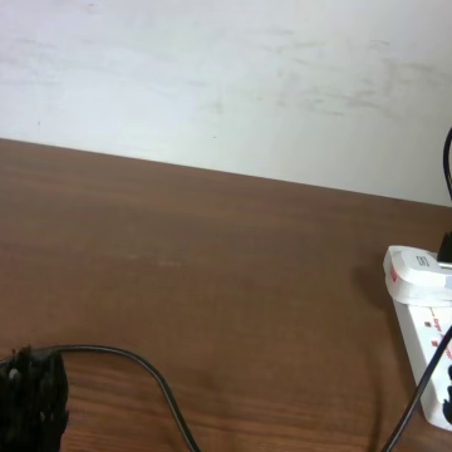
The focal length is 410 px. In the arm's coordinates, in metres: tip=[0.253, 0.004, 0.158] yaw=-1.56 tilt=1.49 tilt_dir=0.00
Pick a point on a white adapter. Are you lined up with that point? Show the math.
White adapter: pixel (428, 284)
Going straight down, the gripper lands: below the image
Gap right in the image ≈ 0.155 m
Gap up in the image ≈ 0.214 m
Image right, in the arm's axes = (cos(yaw), sin(yaw)) = (cos(-1.56), sin(-1.56)) = (0.011, -1.000)
Image up, in the arm's axes = (-sin(yaw), cos(yaw)) = (1.000, 0.011)
Move = gap right × image right + gap up × image up = 0.155 × (0.011, -1.000) + 0.214 × (1.000, 0.011) = (0.216, -0.153) m
Target = tip + move = (0.253, 0.004) + (0.216, -0.153) = (0.469, -0.149) m
Length of the move = √(0.216² + (-0.153)²) = 0.265 m
Lined up (within 0.02 m)? 0.265 ≥ 0.02, so no
